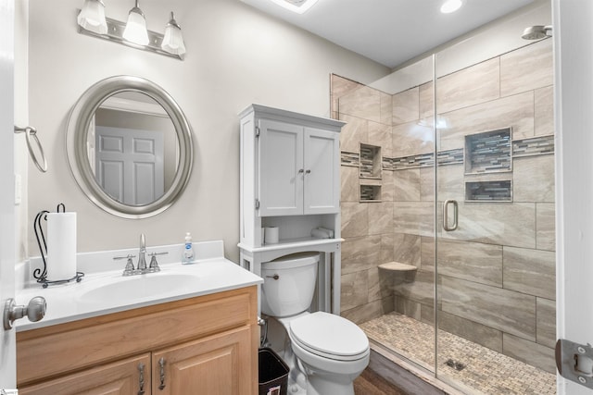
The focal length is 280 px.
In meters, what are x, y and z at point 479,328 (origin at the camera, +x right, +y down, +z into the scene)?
(1.38, 0.99, 2.10)

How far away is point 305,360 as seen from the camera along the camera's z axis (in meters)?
1.43

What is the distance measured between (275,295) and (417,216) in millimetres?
1525

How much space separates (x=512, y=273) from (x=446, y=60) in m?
1.64

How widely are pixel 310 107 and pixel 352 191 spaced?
2.58 feet

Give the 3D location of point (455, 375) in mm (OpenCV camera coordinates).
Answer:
(1032, 1155, 1810)

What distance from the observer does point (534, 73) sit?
5.86ft

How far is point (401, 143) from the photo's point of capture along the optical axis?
2.62 m

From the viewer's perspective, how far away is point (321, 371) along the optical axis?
1.40 metres

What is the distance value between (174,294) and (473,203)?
208cm

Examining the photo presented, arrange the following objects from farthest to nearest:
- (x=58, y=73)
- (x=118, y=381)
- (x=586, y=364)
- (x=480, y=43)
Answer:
1. (x=480, y=43)
2. (x=58, y=73)
3. (x=118, y=381)
4. (x=586, y=364)

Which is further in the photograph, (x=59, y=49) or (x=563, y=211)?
(x=59, y=49)

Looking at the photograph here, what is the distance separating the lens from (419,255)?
2531 mm

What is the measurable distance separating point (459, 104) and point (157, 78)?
2122mm

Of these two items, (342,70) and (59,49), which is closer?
(59,49)

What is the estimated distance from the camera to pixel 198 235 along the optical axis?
172cm

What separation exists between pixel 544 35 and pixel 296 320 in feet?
7.39

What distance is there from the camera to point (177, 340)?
1145 mm

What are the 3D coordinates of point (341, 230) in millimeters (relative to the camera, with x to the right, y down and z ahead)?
(380, 282, 2354)

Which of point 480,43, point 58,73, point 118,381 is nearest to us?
point 118,381

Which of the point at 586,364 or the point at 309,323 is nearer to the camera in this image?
the point at 586,364

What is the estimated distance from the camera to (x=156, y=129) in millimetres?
1604

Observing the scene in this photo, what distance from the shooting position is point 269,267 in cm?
175
